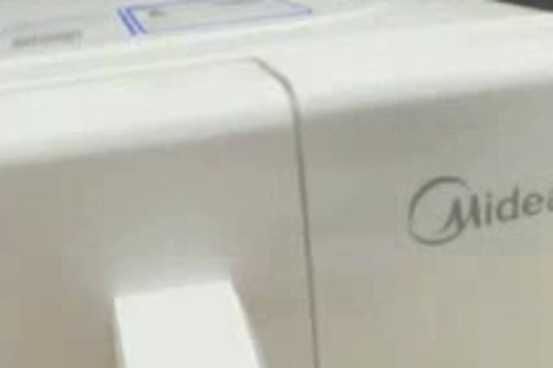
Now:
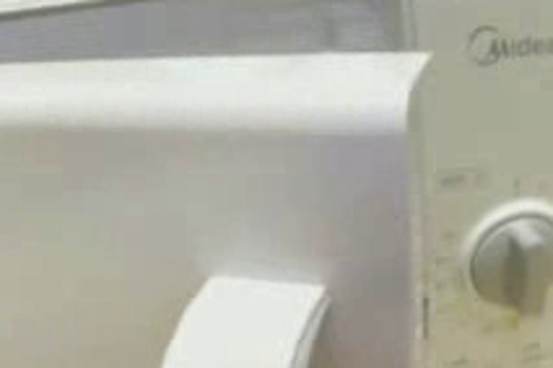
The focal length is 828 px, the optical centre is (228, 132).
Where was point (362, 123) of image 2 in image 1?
moved
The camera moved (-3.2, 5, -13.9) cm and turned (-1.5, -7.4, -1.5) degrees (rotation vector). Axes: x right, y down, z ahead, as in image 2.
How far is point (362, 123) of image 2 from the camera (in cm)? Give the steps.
Match in image 1: it moved, so can't triangulate
Depth ≈ 12.7 cm
